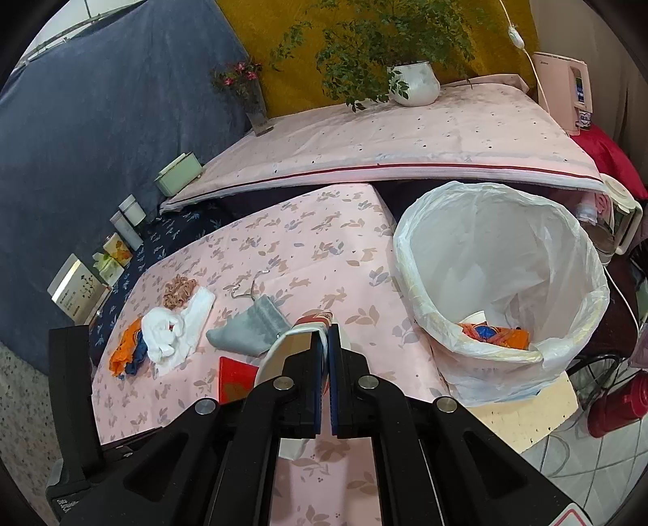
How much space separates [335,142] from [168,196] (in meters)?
0.751

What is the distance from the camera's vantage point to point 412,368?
187mm

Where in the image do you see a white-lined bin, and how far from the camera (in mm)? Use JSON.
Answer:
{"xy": [502, 283], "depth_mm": 359}

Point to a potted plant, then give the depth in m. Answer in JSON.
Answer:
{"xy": [413, 82], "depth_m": 0.524}

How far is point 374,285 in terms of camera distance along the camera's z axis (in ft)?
0.856

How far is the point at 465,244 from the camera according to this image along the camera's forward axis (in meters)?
0.343

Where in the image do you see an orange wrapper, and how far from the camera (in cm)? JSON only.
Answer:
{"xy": [496, 335], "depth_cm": 32.3}

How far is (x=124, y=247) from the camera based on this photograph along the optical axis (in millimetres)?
785

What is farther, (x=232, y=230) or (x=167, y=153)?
(x=167, y=153)

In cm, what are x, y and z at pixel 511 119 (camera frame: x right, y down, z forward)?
(42.6, -35.0, 37.5)

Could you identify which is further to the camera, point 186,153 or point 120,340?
point 186,153

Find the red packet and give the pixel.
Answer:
(236, 380)

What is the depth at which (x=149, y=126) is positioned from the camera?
759 mm

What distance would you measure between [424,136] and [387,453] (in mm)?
512

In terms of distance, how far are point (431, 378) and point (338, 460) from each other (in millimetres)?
100

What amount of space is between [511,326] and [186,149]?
53.12 inches

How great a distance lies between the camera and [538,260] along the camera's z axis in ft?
0.884

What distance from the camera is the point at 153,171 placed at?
85.9cm

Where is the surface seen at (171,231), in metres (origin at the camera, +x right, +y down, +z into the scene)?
(-0.558, -0.147, 0.781)

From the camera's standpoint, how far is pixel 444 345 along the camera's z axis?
0.573 feet
